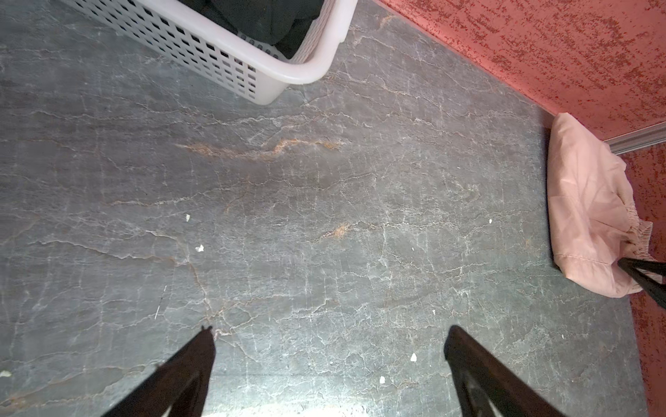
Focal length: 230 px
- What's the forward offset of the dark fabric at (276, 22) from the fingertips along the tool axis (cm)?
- about 20.6 cm
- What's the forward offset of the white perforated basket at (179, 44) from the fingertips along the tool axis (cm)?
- about 16.7 cm
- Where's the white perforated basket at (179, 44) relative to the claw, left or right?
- left
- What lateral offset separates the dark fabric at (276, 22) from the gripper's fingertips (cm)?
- left 4.7 cm
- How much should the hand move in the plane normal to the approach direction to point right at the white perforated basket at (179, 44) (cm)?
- left 12.1 cm, up 11.3 cm
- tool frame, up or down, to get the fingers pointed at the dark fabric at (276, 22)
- up
